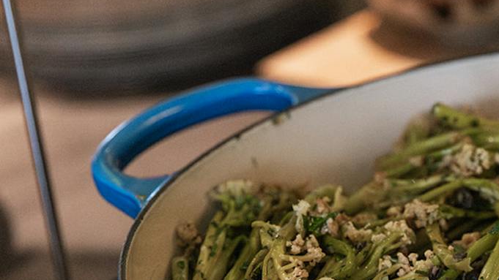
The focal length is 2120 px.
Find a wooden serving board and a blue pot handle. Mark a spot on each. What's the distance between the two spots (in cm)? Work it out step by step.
Wooden serving board: pixel (349, 55), depth ≈ 113.2 cm
Blue pot handle: pixel (178, 120), depth ≈ 83.1 cm
Gap in the image plane ≈ 7.9 cm
Depth gap = 113.2 - 83.1 = 30.1 cm
Distance = √(gap in the image plane² + depth gap²) = √(7.9² + 30.1²) = 31.1 cm
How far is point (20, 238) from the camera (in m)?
0.974
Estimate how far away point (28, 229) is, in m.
0.980
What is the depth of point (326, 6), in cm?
120.0
